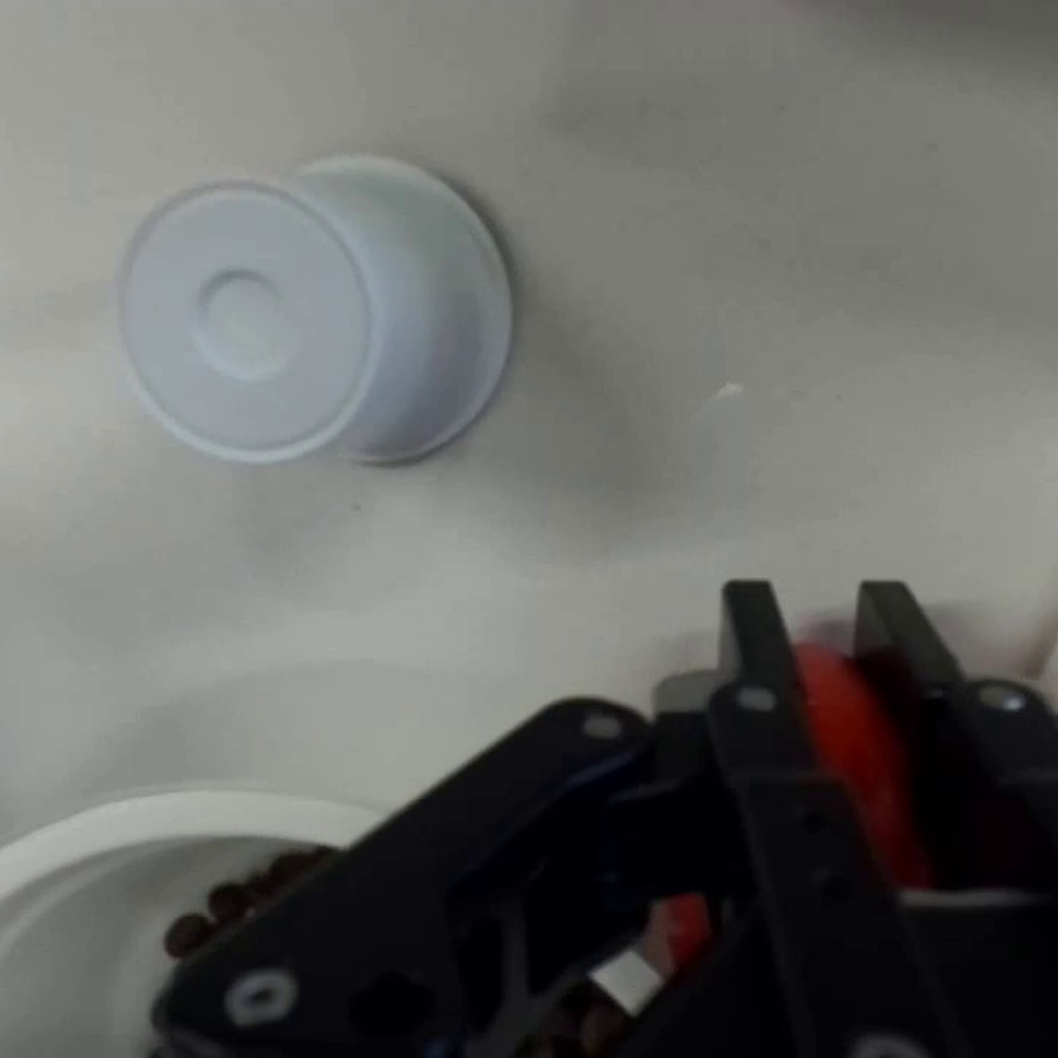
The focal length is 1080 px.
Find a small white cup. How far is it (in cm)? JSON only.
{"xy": [318, 288], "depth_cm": 13.5}
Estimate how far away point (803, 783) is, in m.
0.10
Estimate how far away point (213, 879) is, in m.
0.20
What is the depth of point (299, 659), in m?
0.20
